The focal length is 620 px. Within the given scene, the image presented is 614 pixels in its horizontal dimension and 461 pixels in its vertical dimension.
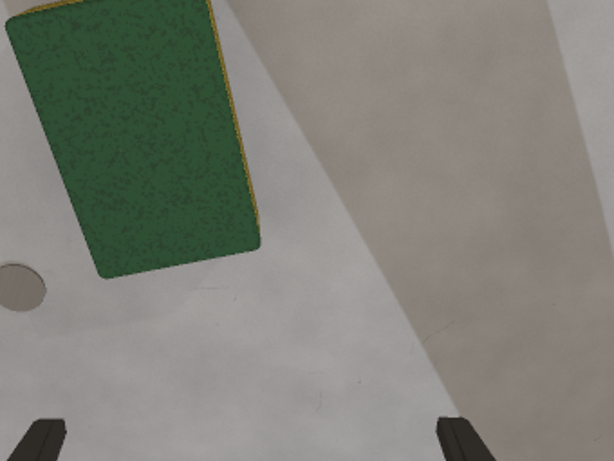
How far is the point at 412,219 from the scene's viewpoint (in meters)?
0.269

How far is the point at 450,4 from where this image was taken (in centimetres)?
23.0

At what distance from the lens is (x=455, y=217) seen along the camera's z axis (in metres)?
0.271

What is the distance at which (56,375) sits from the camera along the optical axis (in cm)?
28.8

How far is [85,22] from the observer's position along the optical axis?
0.192 metres

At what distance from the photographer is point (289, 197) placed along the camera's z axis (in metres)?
0.258

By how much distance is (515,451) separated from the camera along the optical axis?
0.340 m

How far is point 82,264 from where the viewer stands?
0.860ft
